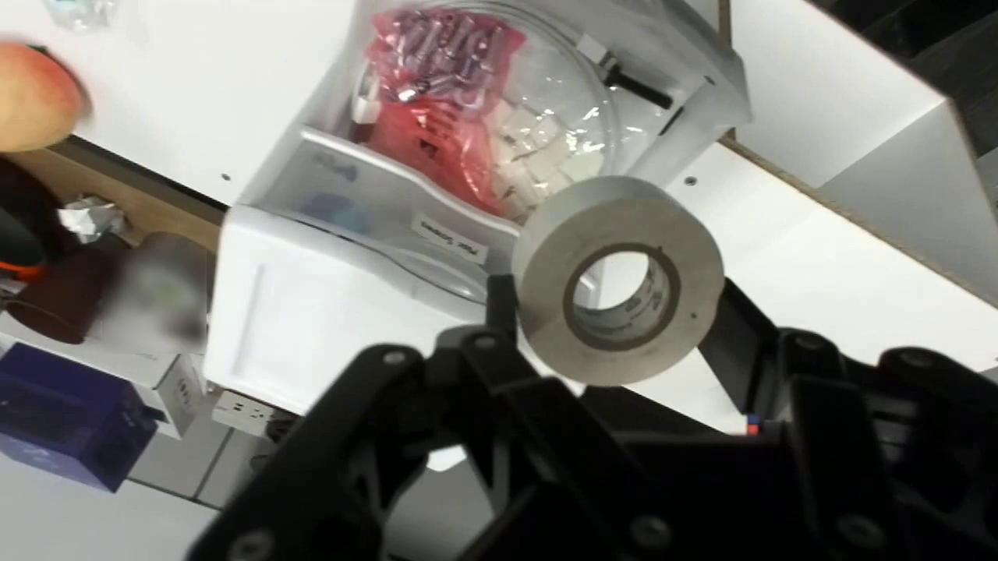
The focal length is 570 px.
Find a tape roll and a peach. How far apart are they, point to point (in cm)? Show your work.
Tape roll: pixel (608, 347), depth ~ 16.3 cm
Peach: pixel (40, 92), depth ~ 40.1 cm
Offset in the image plane ~ 38.5 cm
Depth offset = 40.1 - 16.3 = 23.8 cm
Straight-line distance = sqrt(offset in the image plane**2 + depth offset**2) = sqrt(38.5**2 + 23.8**2) = 45.3 cm
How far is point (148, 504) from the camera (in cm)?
108.2
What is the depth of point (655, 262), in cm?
16.1
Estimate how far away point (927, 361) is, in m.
0.113
